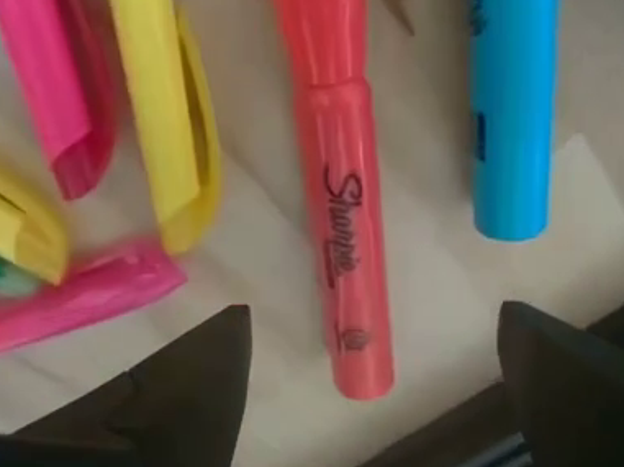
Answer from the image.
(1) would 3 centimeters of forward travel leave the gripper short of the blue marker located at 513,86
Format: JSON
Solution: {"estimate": false}
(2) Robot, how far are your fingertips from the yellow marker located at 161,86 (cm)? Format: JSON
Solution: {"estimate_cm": 6.5}
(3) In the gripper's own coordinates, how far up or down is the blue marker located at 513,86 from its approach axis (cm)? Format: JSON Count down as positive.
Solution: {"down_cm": -4.6}
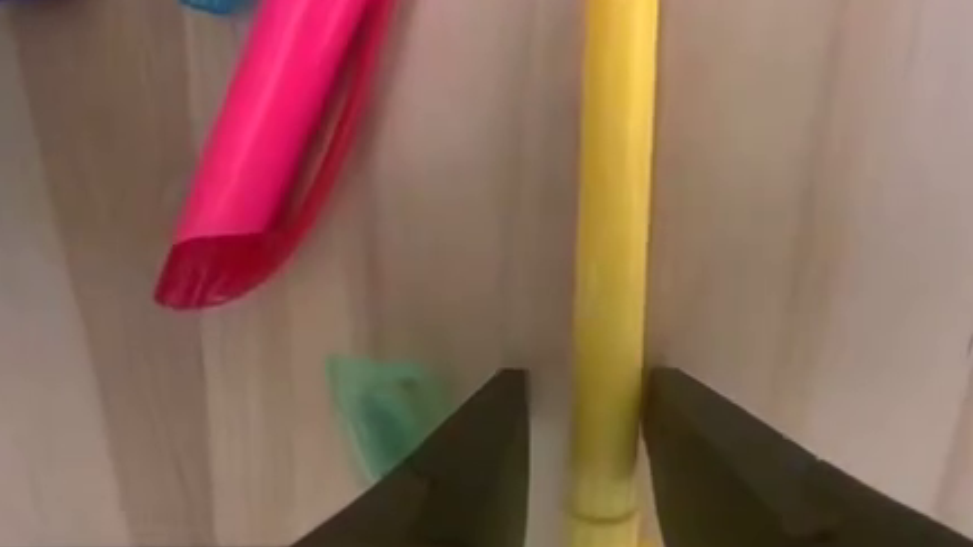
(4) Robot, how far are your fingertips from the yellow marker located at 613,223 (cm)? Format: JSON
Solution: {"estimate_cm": 2.9}
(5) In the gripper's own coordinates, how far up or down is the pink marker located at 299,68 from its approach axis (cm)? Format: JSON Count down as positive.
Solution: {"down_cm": -4.8}
